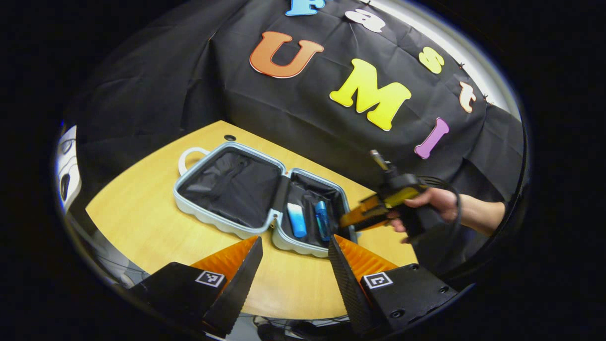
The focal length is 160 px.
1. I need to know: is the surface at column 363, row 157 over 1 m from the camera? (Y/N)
N
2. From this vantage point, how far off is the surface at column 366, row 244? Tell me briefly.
0.448 m or so.
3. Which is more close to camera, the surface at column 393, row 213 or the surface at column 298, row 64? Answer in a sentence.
The nearer one is the surface at column 393, row 213.
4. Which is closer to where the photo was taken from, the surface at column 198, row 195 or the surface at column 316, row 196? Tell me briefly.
Going with the surface at column 198, row 195.
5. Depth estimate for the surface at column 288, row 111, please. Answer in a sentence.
The camera is 0.668 m from the surface at column 288, row 111.
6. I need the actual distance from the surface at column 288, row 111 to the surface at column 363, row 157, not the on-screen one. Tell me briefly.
Looks like 0.449 m.
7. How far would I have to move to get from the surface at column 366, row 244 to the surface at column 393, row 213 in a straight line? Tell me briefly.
roughly 0.274 m
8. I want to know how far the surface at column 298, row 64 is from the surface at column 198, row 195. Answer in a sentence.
I'd say 0.676 m.
